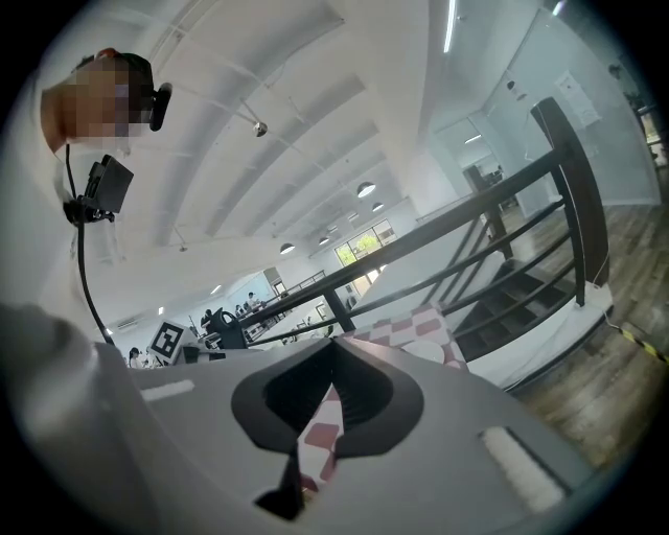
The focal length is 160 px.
The plate at (428, 352) is how far from the camera? I need it in cm. A rough figure will do. Say it as you would aloud.
Answer:
thirty-eight centimetres
how far away is the spot at pixel (230, 334) from the camera in this shot
I need it in cm. A rough figure will do. Say it as you would aloud.
Answer:
one hundred one centimetres
How distant is the spot at pixel (289, 180) from the plate at (428, 352)? I need it in cm. A rough figure will do. Say it as you would aloud.
Answer:
four hundred ninety-five centimetres
Who's closer to the camera, the spot at pixel (435, 307) or the spot at pixel (276, 207)?
Answer:
the spot at pixel (435, 307)
